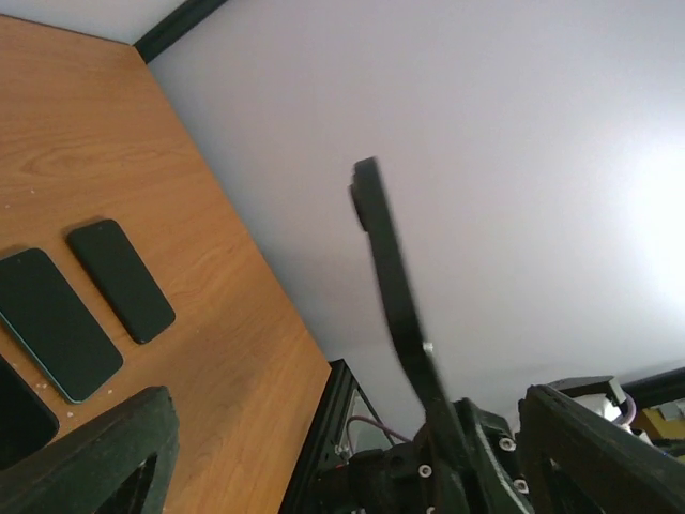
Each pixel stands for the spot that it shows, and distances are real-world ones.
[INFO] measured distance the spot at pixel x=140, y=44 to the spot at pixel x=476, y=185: 65.2 centimetres
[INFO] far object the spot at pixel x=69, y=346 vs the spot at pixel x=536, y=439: the spot at pixel x=69, y=346
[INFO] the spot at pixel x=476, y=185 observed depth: 74.3 centimetres
